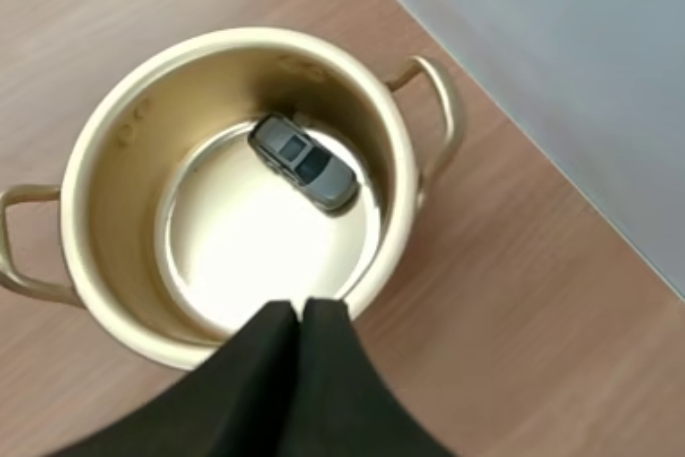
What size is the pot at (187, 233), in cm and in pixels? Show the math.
Physical size ≈ 16.2 cm
Edges: (137, 352), (295, 32)
Apparent size = √((295 − 137)² + (352 − 32)²) = 357 px
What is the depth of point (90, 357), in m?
0.361
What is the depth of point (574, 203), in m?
0.370
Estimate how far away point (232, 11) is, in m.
0.442
